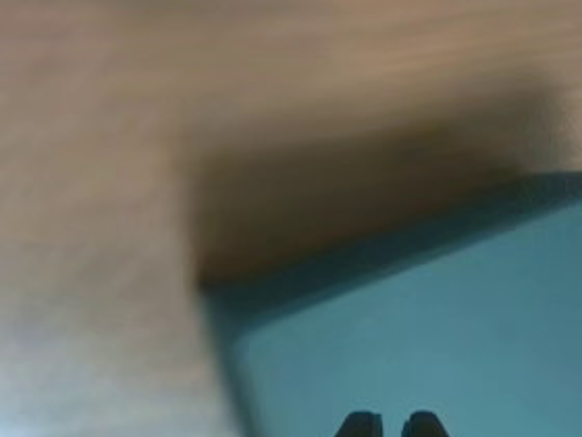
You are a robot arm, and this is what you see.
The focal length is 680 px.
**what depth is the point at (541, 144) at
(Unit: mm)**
374 mm.

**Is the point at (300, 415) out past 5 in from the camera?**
Yes.

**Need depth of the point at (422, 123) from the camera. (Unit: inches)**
14 in.

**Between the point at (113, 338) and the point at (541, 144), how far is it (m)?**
0.25 m.

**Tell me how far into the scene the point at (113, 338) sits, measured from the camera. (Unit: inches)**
12 in.

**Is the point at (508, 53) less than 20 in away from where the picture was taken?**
Yes.

